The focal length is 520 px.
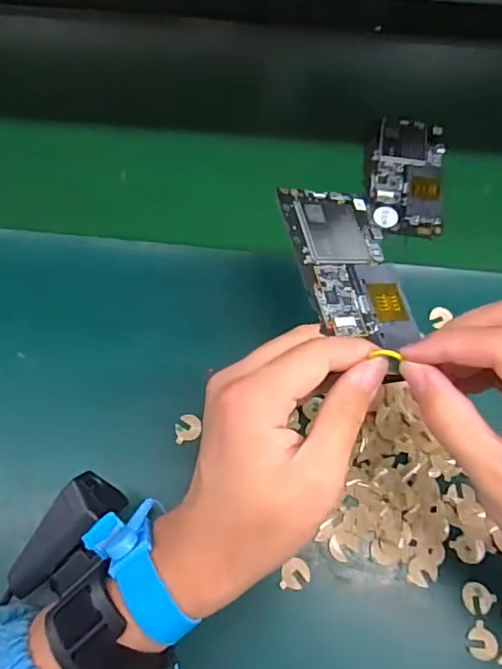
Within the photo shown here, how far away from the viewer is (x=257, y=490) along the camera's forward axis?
9.07 inches

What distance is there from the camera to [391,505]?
0.334 meters

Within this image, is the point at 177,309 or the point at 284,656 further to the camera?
the point at 177,309

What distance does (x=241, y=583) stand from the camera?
246 millimetres

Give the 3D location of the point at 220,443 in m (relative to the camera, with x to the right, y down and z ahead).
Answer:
(-0.014, 0.050, 0.236)

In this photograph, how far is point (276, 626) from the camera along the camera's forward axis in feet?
1.026

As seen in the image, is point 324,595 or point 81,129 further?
point 81,129

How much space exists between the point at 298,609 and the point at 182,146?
21.24 inches

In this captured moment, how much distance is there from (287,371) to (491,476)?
100mm

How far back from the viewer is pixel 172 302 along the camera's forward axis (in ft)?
1.376

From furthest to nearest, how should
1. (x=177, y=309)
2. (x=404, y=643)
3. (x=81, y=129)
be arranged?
1. (x=81, y=129)
2. (x=177, y=309)
3. (x=404, y=643)

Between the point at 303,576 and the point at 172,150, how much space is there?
51.8 centimetres

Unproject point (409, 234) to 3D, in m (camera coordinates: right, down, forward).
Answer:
(0.132, -0.083, 0.431)

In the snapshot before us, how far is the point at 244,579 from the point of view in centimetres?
24.6

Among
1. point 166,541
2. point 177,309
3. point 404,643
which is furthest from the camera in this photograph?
point 177,309

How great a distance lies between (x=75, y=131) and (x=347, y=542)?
20.12 inches

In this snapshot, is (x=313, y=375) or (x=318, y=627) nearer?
(x=313, y=375)

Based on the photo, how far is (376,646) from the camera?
30.9cm

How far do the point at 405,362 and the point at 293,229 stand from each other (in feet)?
0.333

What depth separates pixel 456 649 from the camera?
0.306m

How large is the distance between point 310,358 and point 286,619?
17.6 centimetres

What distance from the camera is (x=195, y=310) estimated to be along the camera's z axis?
421mm

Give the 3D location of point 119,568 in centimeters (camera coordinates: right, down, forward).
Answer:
(-6.4, 11.4, 25.2)
